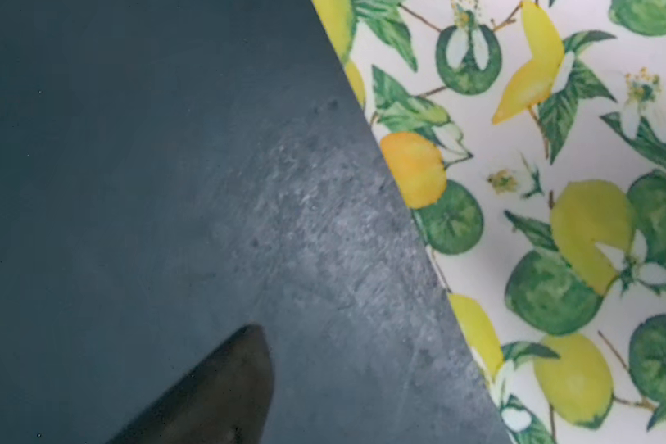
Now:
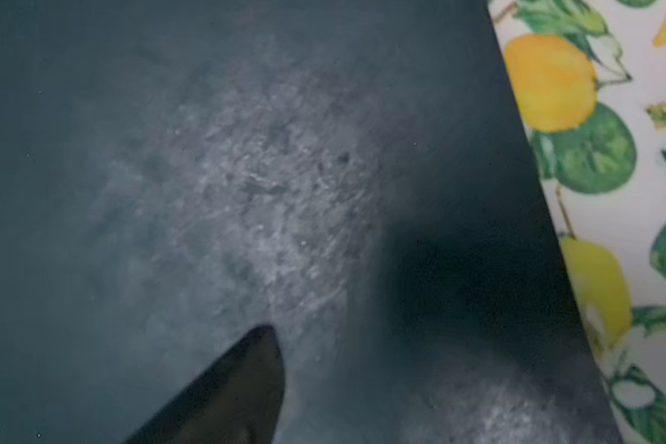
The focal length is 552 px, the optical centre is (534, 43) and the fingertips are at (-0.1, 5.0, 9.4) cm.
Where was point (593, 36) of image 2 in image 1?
[437, 126]
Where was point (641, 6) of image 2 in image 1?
[478, 92]
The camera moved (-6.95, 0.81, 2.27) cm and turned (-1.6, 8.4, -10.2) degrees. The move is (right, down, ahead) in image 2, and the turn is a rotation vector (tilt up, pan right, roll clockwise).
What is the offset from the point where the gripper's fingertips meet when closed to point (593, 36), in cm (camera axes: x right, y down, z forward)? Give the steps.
In image 1: (437, 126)
Lens distortion: small
With the camera's turn undone = (437, 126) rotated by (1.6, -8.4, 10.2) degrees = (339, 87)
Parallax in x = 339 - 593 = -254 px
Pixels from centre = 339 - 534 = -195 px
Depth = (focal length * move right - pixels from centre * move ahead) / parallax = (552 * (-6.95) - (-195) * 2.27) / (-254) = (-3836.4 - (-442.65)) / (-254) = -3393.75 / (-254) = 13.4 cm
Right of the camera = (x - centre x) * depth / focal length = (593 - 534) * 13.4 / 552 = 1.4 cm
Down from the camera = (y - centre y) * depth / focal length = (36 - 43) * 13.4 / 552 = -0.2 cm
Offset = (right, down, depth) - fingertips = (1.4, -0.2, 13.4) - (-0.1, 5.0, 9.4) = (1.5, -5.2, 4.0) cm
If I closed now, would that point be between the fingertips? no
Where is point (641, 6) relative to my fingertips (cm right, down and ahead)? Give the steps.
In image 1: (478, 92)
Lens distortion: small
With the camera's turn undone = (478, 92) rotated by (1.6, -8.4, 10.2) degrees = (388, 59)
Parallax in x = 388 - 641 = -253 px
Pixels from centre = 388 - 534 = -146 px
Depth = (focal length * move right - pixels from centre * move ahead) / parallax = (552 * (-6.95) - (-146) * 2.27) / (-253) = (-3836.4 - (-331.42)) / (-253) = -3504.98 / (-253) = 13.9 cm
Right of the camera = (x - centre x) * depth / focal length = (641 - 534) * 13.9 / 552 = 2.7 cm
Down from the camera = (y - centre y) * depth / focal length = (6 - 43) * 13.9 / 552 = -0.9 cm
Offset = (right, down, depth) - fingertips = (2.7, -0.9, 13.9) - (-0.1, 5.0, 9.4) = (2.8, -5.9, 4.5) cm
If I closed now, would that point be between the fingertips? no
